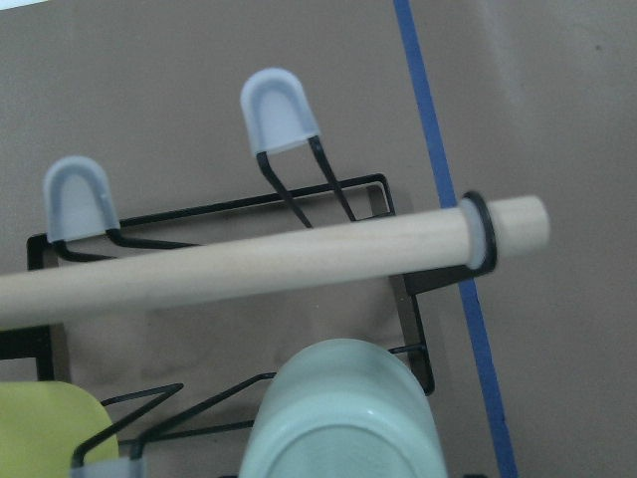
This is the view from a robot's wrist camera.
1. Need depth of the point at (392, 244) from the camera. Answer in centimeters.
~10.8 cm
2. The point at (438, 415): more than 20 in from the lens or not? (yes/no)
no
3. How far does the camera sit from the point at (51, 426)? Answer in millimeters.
~161 mm
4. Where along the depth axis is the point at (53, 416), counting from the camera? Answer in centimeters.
~16.7 cm
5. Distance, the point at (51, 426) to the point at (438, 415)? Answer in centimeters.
~20.0 cm
